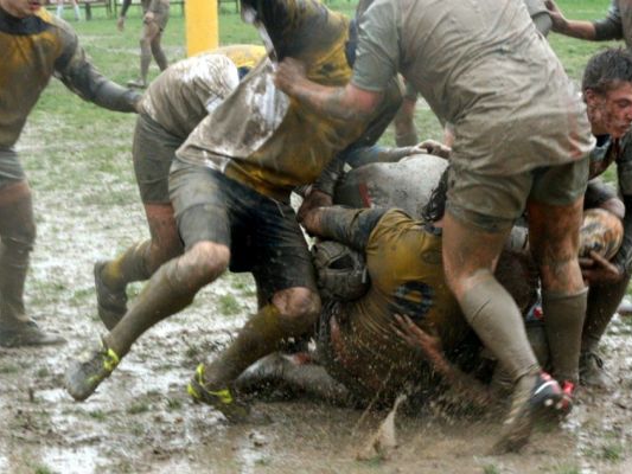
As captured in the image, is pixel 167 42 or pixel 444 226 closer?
pixel 444 226

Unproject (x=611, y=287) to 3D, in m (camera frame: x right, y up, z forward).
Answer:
(1.27, -0.22, 12.14)

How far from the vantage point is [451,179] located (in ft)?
34.8

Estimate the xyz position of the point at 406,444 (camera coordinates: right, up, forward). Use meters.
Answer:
(0.35, -0.80, 10.84)

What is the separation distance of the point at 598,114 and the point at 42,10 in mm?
3597

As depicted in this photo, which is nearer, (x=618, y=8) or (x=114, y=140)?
(x=618, y=8)

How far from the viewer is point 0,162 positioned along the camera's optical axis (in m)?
13.9

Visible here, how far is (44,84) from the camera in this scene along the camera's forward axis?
14.1 meters

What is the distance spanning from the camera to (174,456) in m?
10.7

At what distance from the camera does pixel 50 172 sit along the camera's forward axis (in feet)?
77.5

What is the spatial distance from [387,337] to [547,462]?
1173 millimetres

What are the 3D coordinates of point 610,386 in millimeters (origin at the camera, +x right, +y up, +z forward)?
(1283, -655, 12304)

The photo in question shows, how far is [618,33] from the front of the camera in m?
16.2

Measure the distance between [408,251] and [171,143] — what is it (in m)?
2.17

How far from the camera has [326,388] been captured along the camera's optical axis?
1197 centimetres

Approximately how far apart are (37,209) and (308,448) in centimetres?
999

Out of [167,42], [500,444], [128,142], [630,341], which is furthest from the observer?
[167,42]

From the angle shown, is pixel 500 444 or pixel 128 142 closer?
pixel 500 444

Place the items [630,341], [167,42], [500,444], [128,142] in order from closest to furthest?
1. [500,444]
2. [630,341]
3. [128,142]
4. [167,42]

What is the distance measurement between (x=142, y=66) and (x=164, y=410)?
78.4 ft

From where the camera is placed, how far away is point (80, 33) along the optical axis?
57.5m

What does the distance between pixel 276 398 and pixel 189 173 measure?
1203 millimetres

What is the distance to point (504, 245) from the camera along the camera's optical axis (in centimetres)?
1142
